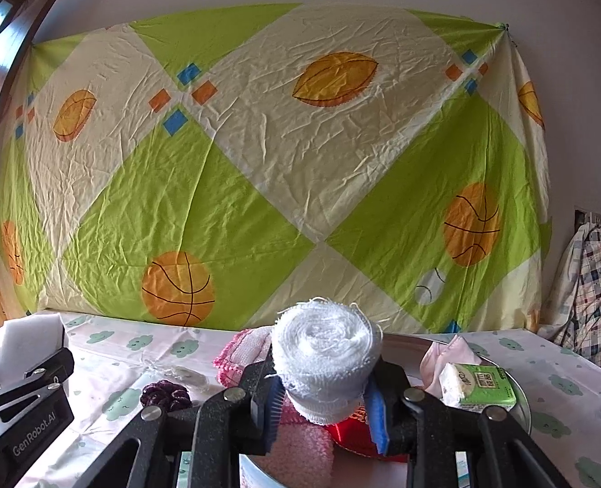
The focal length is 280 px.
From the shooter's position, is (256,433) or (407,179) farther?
(407,179)

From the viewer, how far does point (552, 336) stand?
42.2cm

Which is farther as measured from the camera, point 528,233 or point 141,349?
point 528,233

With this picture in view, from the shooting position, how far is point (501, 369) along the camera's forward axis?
0.662ft

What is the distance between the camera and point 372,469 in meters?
0.17

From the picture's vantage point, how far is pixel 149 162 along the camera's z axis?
1.417ft

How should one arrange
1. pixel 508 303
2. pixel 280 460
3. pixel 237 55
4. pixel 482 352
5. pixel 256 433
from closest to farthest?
pixel 256 433
pixel 280 460
pixel 482 352
pixel 237 55
pixel 508 303

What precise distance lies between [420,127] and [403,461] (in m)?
0.49

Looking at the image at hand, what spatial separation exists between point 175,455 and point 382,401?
0.07m

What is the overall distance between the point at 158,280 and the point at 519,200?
2.354 feet

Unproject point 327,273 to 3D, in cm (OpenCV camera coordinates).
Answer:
(4.6, 5.1, 47.7)

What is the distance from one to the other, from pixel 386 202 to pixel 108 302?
1.879 ft

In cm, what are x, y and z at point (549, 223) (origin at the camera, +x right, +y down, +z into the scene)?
(54.1, -6.2, 43.1)

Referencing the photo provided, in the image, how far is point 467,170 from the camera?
455 mm

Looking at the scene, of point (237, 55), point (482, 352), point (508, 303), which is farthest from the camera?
point (508, 303)

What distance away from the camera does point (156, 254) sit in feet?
1.47

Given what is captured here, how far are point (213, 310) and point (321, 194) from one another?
0.910ft

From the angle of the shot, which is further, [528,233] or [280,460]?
[528,233]

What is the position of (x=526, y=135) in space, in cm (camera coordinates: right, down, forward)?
(48.5, -25.7, 43.0)

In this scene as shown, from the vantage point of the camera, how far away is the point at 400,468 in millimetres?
163

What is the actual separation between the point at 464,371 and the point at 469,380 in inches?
0.44

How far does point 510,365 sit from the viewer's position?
321 mm

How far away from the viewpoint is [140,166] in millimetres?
432
